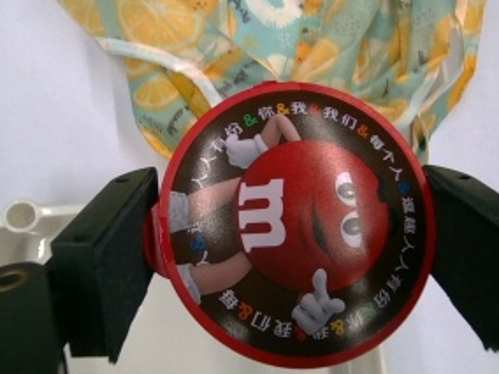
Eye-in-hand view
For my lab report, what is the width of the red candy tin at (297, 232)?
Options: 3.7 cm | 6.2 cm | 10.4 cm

6.2 cm

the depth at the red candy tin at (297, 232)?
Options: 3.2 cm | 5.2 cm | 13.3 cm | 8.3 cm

8.3 cm

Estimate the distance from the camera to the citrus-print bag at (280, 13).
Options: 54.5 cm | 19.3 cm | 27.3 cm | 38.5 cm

27.3 cm

